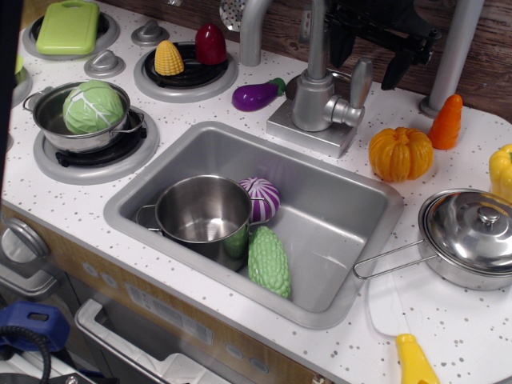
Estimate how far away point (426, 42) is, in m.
0.42
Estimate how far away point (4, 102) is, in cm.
16.5
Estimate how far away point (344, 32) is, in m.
0.44
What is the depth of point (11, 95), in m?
0.17
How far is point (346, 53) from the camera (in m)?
0.48
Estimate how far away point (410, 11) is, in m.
0.43
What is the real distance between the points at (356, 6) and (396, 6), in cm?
4.1
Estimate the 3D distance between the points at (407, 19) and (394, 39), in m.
0.02
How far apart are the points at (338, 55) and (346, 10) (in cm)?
4.3
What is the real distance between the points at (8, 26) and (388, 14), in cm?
33.2
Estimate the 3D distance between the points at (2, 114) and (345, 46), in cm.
36.6
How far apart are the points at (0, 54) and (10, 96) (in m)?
0.01
